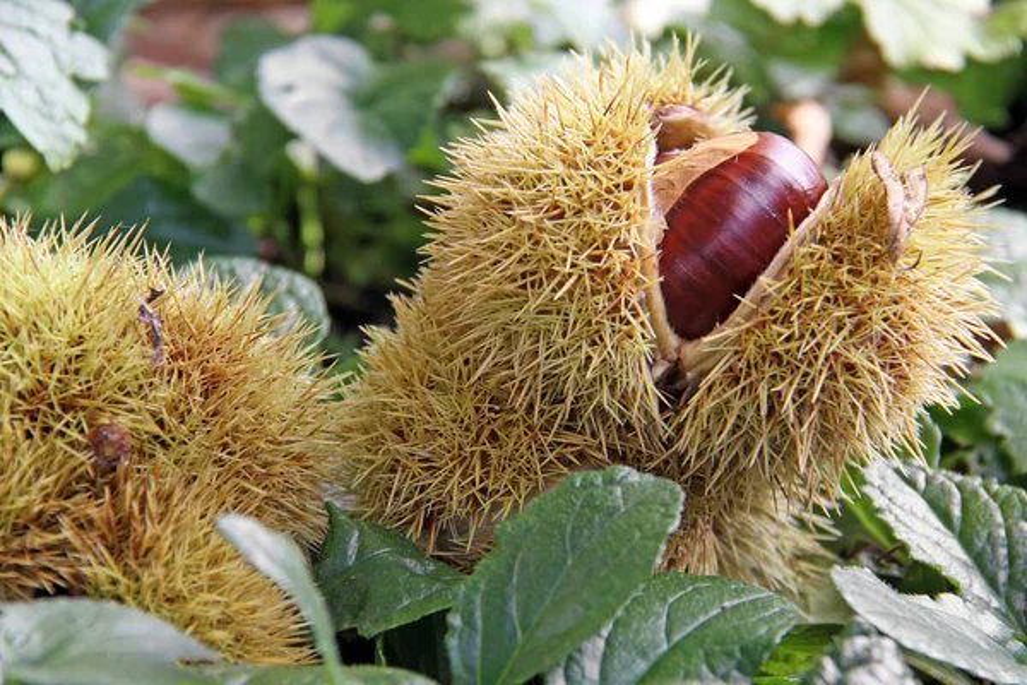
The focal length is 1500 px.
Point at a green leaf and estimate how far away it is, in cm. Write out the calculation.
Location: (961, 533)
Endpoints: (877, 463), (1026, 588)
Apparent size = √((1026 − 877)² + (588 − 463)²) = 194 px
True size ≈ 2.7 cm
Depth = focal length × true size ÷ apparent size = 1500 × 2.7 ÷ 194 = 20.9 cm
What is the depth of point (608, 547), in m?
0.17
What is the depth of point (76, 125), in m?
0.23
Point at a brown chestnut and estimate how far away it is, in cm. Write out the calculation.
Location: (728, 221)
Endpoints: (671, 327), (774, 136)
Apparent size = √((774 − 671)² + (327 − 136)²) = 217 px
True size ≈ 2.8 cm
Depth = focal length × true size ÷ apparent size = 1500 × 2.8 ÷ 217 = 19.4 cm
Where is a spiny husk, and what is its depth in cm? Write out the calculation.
Location: (605, 350)
Endpoints: (363, 360), (985, 298)
Apparent size = √((985 − 363)² + (360 − 298)²) = 625 px
True size ≈ 8.0 cm
Depth = focal length × true size ÷ apparent size = 1500 × 8.0 ÷ 625 = 19.2 cm
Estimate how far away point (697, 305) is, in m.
0.19
